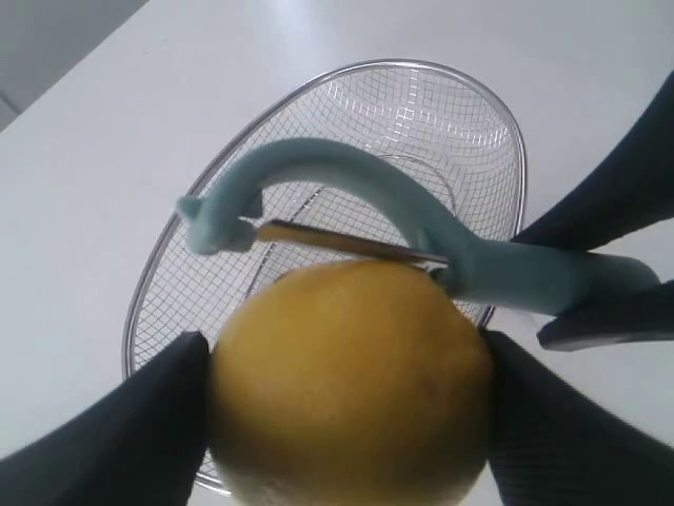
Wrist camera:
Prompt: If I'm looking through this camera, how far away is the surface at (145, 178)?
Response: 46.5 cm

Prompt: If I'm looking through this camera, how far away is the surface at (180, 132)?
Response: 47.3 cm

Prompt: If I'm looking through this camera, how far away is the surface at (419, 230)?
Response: 12.1 cm

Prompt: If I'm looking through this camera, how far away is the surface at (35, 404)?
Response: 38.7 cm

